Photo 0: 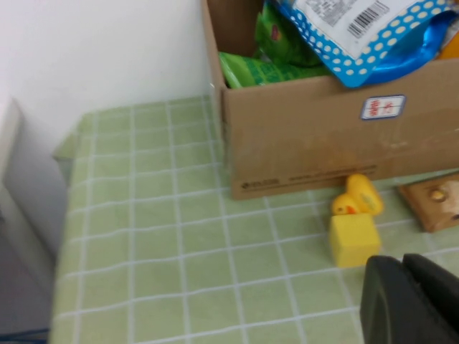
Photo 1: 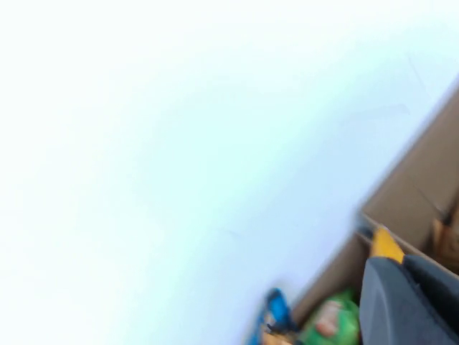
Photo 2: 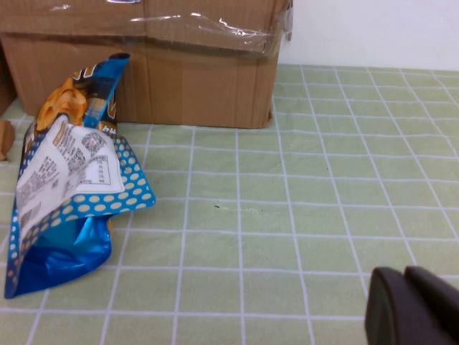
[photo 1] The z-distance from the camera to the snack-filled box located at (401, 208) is 25.7 inches.
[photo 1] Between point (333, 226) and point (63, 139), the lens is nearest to point (63, 139).
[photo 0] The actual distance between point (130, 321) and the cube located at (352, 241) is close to 8.8 inches.
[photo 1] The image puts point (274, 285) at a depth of 22.5 inches.
